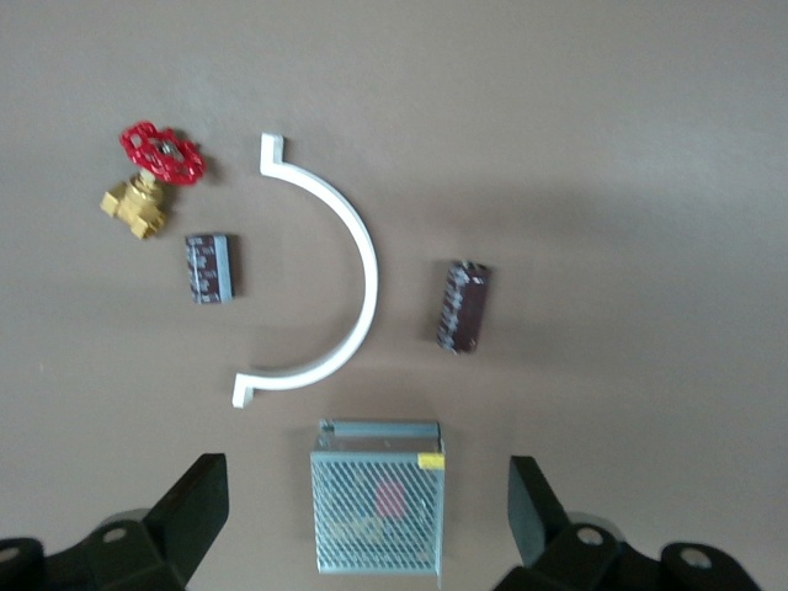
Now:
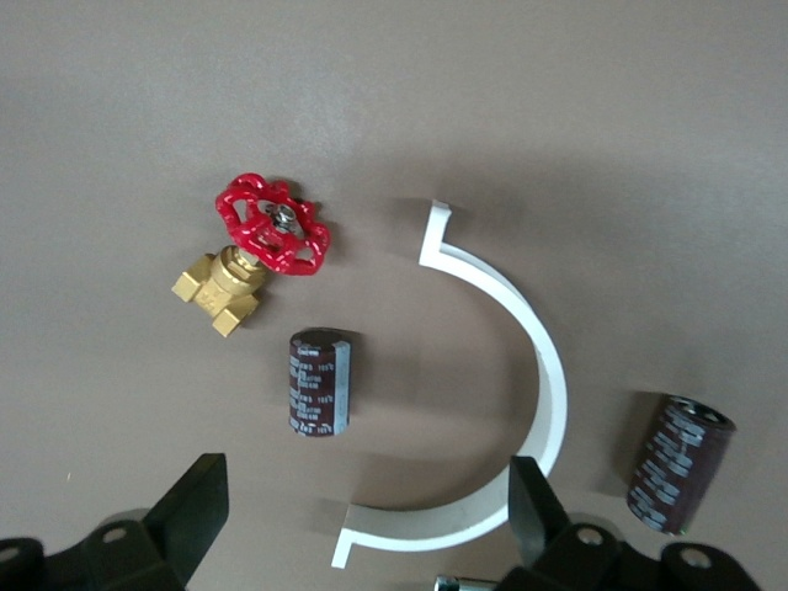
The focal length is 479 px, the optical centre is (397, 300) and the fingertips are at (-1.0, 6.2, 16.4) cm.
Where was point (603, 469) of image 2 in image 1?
[422, 322]
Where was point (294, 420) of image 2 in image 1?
[193, 293]
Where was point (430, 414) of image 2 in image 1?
[294, 290]
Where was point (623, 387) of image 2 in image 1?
[425, 258]
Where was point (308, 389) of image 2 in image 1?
[198, 268]
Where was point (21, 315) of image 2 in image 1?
out of view
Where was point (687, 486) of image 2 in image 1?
[463, 315]
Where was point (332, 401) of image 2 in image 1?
[216, 276]
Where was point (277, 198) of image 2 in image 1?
[163, 136]
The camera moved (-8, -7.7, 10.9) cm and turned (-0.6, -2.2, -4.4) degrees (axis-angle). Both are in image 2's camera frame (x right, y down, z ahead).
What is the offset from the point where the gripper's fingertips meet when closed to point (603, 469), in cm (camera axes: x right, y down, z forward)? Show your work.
Match in image 1: (422, 322)
Lens distortion: small
With the camera's turn undone = (422, 322) rotated by (0.6, 2.2, 4.4) degrees = (439, 320)
Disparity in x = 439 - 603 = -164 px
Pixels from centre = 439 - 397 = 42 px
Depth = (focal length * move right - pixels from centre * move ahead) / disparity = (479 * (-8) - 42 * 10.9) / (-164) = (-3832 - 457.8) / (-164) = -4289.8 / (-164) = 26.2 cm
Right of the camera = (x - centre x) * depth / focal length = (603 - 397) * 26.2 / 479 = 11.3 cm
Down from the camera = (y - centre y) * depth / focal length = (469 - 300) * 26.2 / 479 = 9.2 cm
From the fingertips = (right, down, depth) - fingertips = (11.3, 9.2, 26.2) - (-1.0, 6.2, 16.4) = (12.3, 3.0, 9.8) cm
Between the fingers? no
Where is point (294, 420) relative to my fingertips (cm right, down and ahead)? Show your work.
Match in image 1: (193, 293)
Lens distortion: small
With the camera's turn undone = (193, 293) rotated by (0.6, 2.2, 4.4) degrees = (216, 273)
Disparity in y = 273 - 420 = -147 px
Pixels from centre = 273 - 300 = -27 px
Depth = (focal length * move down - pixels from centre * move ahead) / disparity = (479 * (-7.7) - (-27) * 10.9) / (-147) = (-3688.3 - (-294.3)) / (-147) = -3394 / (-147) = 23.1 cm
Right of the camera = (x - centre x) * depth / focal length = (294 - 397) * 23.1 / 479 = -5.0 cm
Down from the camera = (y - centre y) * depth / focal length = (420 - 300) * 23.1 / 479 = 5.8 cm
From the fingertips = (right, down, depth) - fingertips = (-5.0, 5.8, 23.1) - (-1.0, 6.2, 16.4) = (-4.0, -0.4, 6.7) cm
Between the fingers? no
